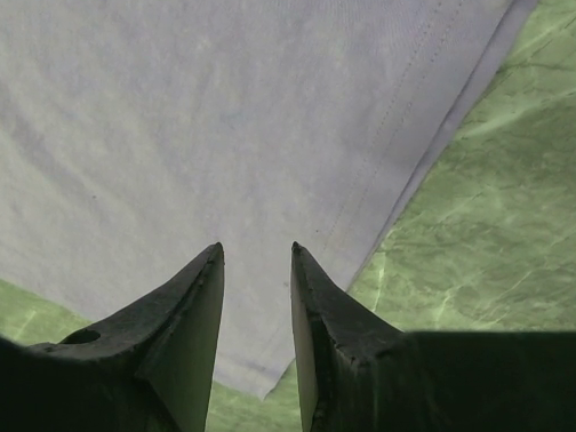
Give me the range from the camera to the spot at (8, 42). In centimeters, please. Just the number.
19.5
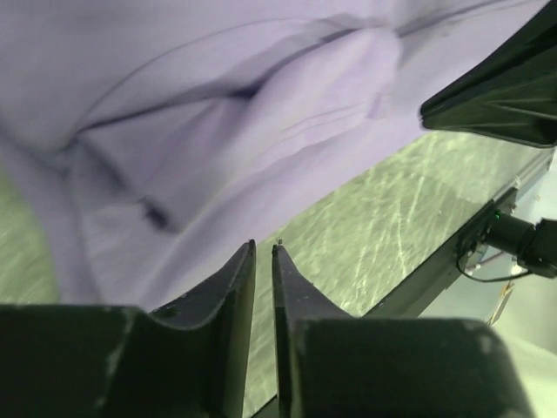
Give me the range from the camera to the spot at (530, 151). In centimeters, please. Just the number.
63.0
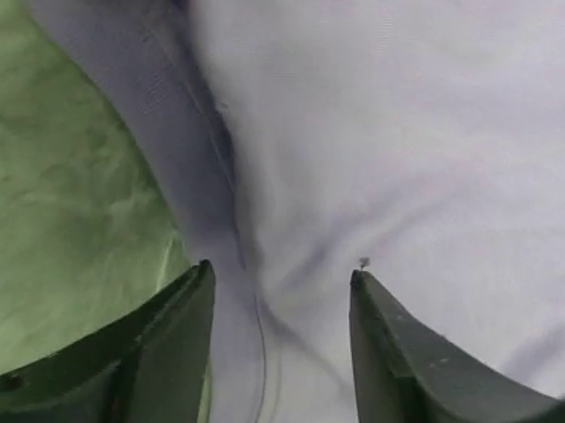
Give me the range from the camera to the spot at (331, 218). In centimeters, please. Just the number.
18.5
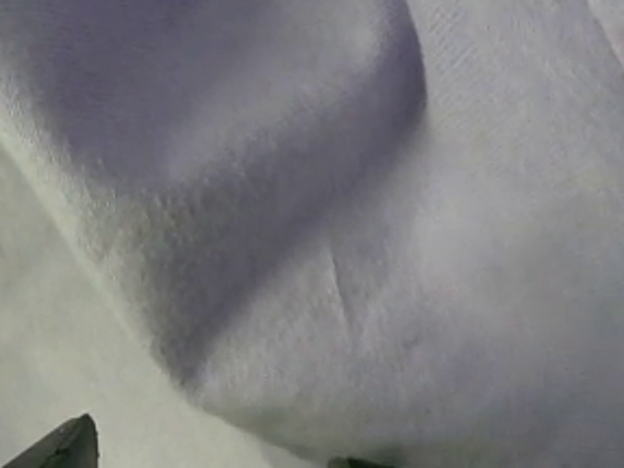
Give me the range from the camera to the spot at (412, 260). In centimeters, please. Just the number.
10.9
